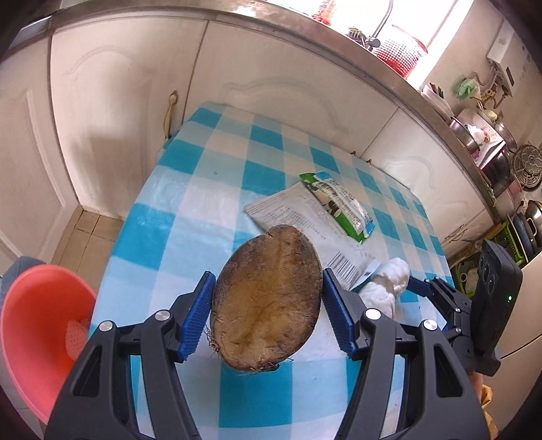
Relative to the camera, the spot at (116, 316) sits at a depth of 11 cm.
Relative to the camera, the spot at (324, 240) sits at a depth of 20 cm.
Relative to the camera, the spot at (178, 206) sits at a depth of 18 cm.
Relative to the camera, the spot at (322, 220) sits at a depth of 23 cm.
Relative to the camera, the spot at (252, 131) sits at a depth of 32 cm.
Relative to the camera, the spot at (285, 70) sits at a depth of 29 cm.
